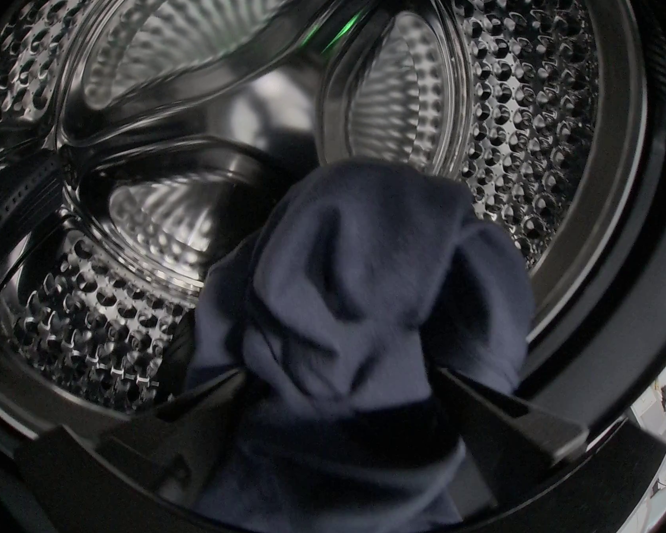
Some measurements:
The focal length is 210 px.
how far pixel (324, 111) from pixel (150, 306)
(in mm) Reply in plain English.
Straight-line distance, pixel (324, 111) to pixel (150, 306): 290 mm.

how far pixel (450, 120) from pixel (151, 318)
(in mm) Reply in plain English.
Straight-line distance, pixel (450, 120) to pixel (151, 318): 481 mm.

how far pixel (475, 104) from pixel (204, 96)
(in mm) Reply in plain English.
Straight-line distance, pixel (475, 104) to pixel (204, 96): 312 mm.

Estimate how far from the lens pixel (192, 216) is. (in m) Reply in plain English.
Measured from the camera, pixel (192, 216) is 0.202 m away.

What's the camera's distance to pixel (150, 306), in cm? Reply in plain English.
The z-distance from the camera to pixel (150, 306) is 20.0 cm.

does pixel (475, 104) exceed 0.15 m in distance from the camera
Yes

